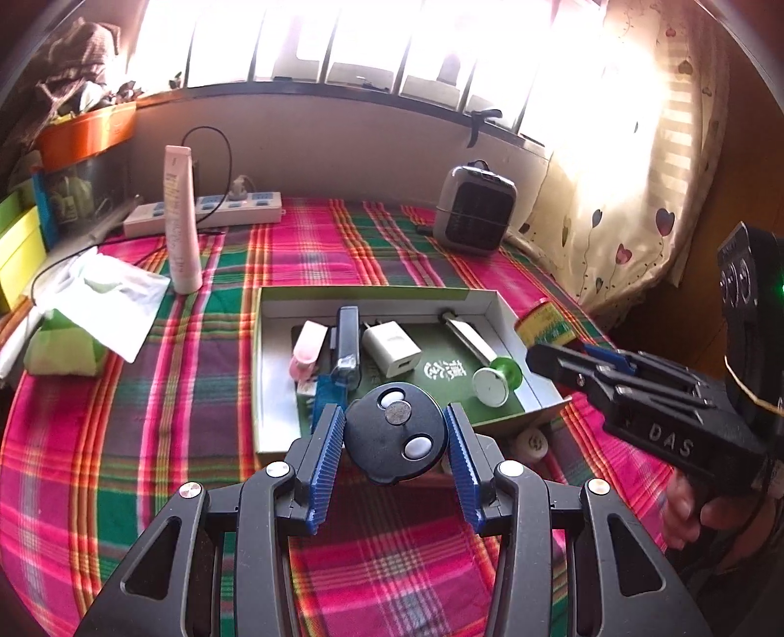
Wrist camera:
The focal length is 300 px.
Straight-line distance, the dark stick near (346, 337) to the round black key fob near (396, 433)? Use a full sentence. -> Measured point to point, the dark stick near (346, 337) and the round black key fob near (396, 433) are 5.0 inches apart.
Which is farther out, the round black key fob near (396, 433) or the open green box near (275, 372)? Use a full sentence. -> In this photo, of the round black key fob near (396, 433) and the open green box near (275, 372), the more distant one is the open green box.
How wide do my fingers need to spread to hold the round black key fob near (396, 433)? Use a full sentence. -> The round black key fob near (396, 433) is roughly 1.5 inches across.
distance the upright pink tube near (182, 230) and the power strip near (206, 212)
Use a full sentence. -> The segment joining the upright pink tube near (182, 230) and the power strip near (206, 212) has a length of 6.9 inches.
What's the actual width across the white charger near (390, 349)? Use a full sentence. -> The physical width of the white charger near (390, 349) comes out to 1.8 inches.
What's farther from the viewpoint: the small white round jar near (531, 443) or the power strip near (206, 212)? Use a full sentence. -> Looking at the small white round jar near (531, 443) and the power strip near (206, 212), the one further back is the power strip.
